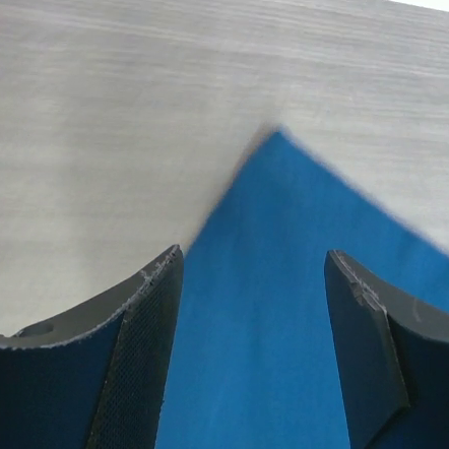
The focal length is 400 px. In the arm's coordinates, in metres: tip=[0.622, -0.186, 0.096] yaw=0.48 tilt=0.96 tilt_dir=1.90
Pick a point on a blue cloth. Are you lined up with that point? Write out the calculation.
Blue cloth: at (255, 380)
Going straight down, the gripper lands at: (230, 248)
Gap right in the picture: about 0.014 m
Gap up in the picture: about -0.073 m
Picture right, in the arm's axes = (cos(yaw), sin(yaw)) = (cos(0.48), sin(0.48)) = (0.887, 0.462)
Picture up, in the arm's axes = (-sin(yaw), cos(yaw)) = (-0.462, 0.887)
Move = gap right * picture right + gap up * picture up = 0.014 * (0.887, 0.462) + (-0.073) * (-0.462, 0.887) = (0.046, -0.058) m
New position = tip + move = (0.622, -0.186) + (0.046, -0.058) = (0.668, -0.244) m
Length of the move = sqrt(0.046^2 + (-0.058)^2) = 0.074 m
Lined up (within 0.02 m)? 0.074 >= 0.02, so no
